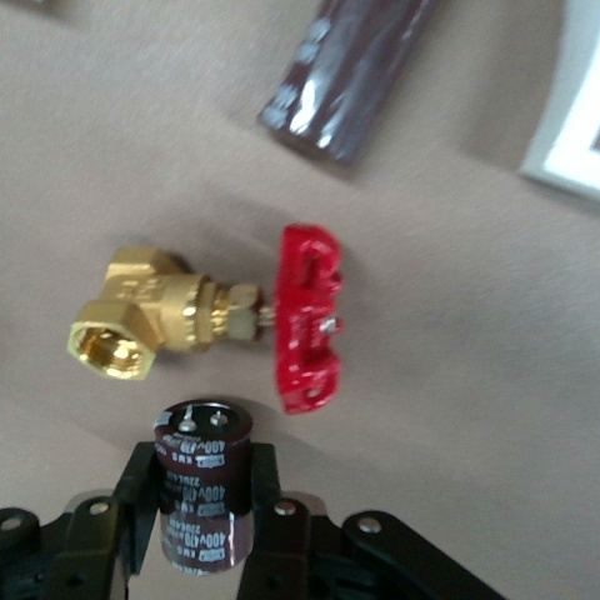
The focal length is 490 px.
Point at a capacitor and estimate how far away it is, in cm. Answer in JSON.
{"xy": [201, 481], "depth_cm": 14.3}
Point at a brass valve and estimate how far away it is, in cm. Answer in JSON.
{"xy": [206, 326], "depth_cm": 13.3}
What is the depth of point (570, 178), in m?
0.117
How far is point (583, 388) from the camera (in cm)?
15.2
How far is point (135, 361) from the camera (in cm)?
13.7
